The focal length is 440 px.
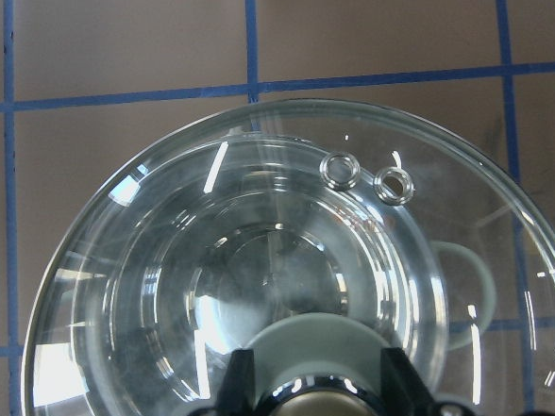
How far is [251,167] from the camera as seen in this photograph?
0.23 m

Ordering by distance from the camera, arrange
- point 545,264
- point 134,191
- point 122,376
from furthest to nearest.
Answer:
point 122,376 → point 134,191 → point 545,264

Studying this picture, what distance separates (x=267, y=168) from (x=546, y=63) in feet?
1.07

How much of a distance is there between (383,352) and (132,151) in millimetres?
342

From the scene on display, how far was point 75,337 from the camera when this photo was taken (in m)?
0.20

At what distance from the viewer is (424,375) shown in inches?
8.78

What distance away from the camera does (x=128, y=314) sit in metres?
0.24

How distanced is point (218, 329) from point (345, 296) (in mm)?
82

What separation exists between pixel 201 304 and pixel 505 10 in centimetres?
38.6

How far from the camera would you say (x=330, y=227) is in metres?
0.26

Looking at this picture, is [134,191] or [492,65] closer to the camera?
[134,191]

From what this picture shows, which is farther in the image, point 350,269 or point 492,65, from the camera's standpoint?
point 492,65

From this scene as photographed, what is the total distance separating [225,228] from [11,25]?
1.148ft

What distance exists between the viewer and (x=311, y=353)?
14.5 centimetres

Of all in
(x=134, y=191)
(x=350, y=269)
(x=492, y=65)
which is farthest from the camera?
(x=492, y=65)

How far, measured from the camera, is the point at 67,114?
1.408ft

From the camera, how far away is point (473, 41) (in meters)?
0.41

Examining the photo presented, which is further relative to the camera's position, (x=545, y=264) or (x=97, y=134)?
(x=97, y=134)

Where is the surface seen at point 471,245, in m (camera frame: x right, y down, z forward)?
(0.100, 0.020, 0.223)

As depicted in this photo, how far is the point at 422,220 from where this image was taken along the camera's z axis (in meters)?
0.23

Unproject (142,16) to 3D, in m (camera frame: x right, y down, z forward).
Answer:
(-0.132, -0.188, 0.429)

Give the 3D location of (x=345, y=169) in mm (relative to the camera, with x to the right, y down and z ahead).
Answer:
(36, -20, 227)

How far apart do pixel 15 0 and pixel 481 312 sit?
1.644ft
